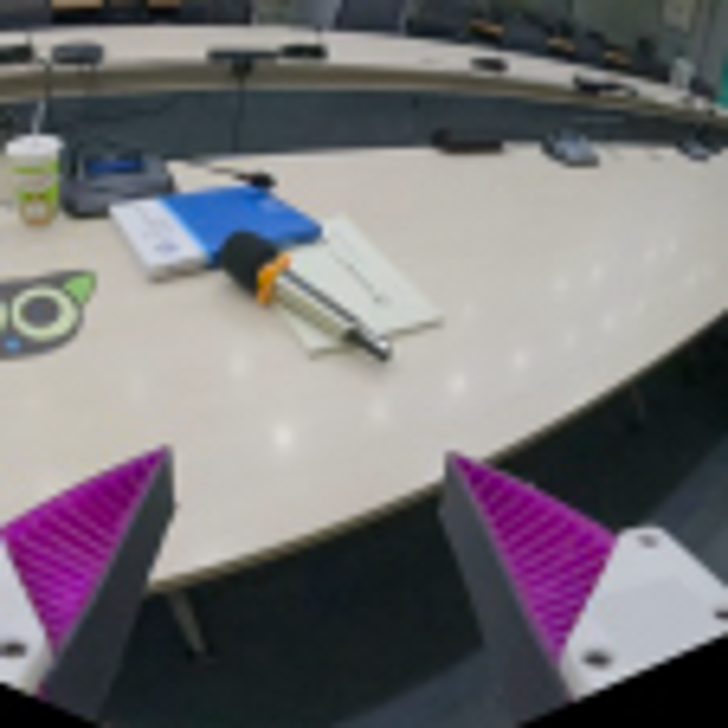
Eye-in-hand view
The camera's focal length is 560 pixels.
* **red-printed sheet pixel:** no red-printed sheet in this image
* **the point at (402, 157) to the cream-white table seen at (557, 273) straight line:** 0.5 m
